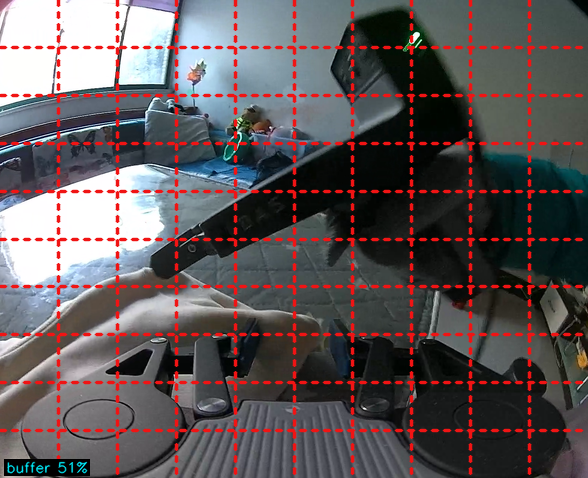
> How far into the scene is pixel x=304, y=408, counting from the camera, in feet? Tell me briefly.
I'd estimate 0.2 feet.
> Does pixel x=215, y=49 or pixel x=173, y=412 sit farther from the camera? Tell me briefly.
My answer is pixel x=215, y=49.
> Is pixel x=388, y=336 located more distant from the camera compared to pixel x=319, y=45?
no
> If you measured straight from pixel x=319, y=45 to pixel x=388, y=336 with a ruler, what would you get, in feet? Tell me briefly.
approx 6.9 feet
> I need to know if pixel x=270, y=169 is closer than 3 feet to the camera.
no
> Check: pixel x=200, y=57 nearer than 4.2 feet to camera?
no
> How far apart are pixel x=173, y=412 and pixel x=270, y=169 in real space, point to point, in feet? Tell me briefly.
The distance is about 5.2 feet.
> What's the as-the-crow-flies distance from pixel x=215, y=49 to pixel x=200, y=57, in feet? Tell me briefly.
About 0.7 feet.
